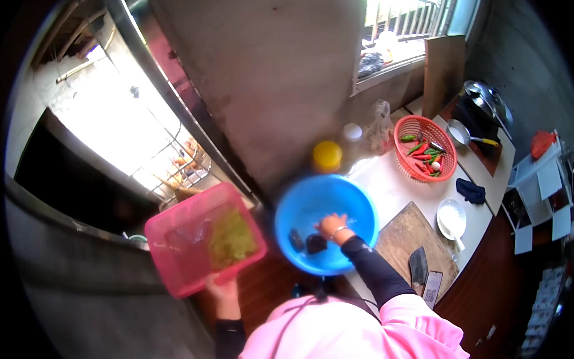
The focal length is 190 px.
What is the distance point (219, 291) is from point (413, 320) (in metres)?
0.397

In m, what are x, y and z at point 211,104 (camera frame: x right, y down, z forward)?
(-0.142, -0.138, 0.316)

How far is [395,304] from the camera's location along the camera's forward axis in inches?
8.91

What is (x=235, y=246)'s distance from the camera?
0.480 metres

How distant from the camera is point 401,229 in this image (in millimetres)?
571

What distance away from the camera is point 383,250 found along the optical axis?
1.832 feet

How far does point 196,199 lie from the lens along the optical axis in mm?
499

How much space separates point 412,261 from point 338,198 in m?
0.365

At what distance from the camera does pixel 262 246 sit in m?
0.479

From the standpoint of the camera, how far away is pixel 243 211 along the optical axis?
52.7 cm

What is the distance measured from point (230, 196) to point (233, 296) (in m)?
0.277

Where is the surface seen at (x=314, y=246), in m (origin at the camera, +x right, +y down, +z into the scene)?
(0.094, 0.230, 0.625)

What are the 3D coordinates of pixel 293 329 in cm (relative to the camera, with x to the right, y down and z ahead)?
(0.6, 24.2, 23.9)

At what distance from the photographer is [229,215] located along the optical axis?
52.5 centimetres

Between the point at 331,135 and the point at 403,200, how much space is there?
0.396m

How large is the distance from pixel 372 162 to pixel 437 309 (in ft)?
4.600

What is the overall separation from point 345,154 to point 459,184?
1.980 feet

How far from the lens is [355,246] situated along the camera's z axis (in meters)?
0.415
